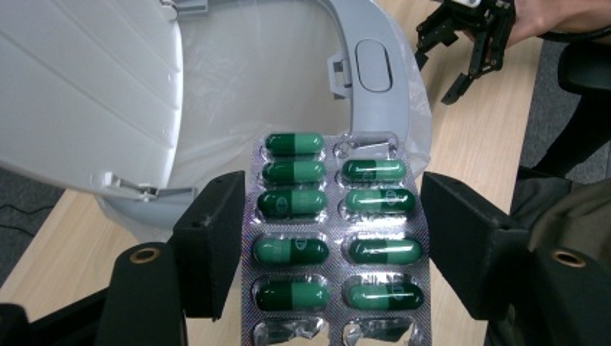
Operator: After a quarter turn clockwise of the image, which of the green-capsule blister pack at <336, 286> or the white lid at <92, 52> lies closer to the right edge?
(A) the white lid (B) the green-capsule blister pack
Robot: (A)
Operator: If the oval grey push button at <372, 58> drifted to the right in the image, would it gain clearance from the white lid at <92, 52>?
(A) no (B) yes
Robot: (B)
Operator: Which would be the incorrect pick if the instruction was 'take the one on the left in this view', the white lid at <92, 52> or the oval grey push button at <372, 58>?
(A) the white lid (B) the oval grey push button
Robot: (B)
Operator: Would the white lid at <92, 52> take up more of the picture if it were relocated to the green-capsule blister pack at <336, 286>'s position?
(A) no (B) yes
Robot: (B)
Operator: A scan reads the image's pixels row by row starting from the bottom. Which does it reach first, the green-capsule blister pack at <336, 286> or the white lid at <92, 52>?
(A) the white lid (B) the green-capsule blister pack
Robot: (B)
